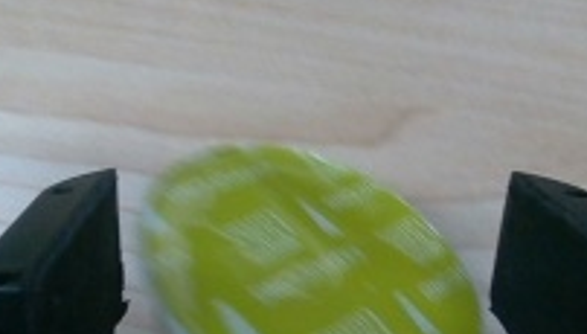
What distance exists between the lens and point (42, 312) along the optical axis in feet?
0.216

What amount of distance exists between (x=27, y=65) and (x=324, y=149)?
0.076 m

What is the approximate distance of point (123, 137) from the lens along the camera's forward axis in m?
0.143

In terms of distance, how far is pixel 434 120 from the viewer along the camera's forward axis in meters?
0.152

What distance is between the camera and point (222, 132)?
0.146m

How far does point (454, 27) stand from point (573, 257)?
3.89 inches

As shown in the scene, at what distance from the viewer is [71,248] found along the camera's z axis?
0.075 metres

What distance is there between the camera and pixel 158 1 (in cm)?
16.7

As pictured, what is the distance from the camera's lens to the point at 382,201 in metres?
0.090

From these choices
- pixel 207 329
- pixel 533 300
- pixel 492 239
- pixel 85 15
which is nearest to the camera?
pixel 207 329

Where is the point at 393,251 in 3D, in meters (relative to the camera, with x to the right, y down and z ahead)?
(0.013, 0.011, 0.084)

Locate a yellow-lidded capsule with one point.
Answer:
(315, 294)

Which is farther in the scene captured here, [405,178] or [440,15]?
[440,15]

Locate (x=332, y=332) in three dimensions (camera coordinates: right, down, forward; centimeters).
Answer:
(0.4, 1.9, 7.2)

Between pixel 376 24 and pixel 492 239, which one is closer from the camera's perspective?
pixel 492 239

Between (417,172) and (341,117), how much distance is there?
22 mm

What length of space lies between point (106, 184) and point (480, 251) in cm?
7.8

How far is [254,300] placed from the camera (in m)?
0.072
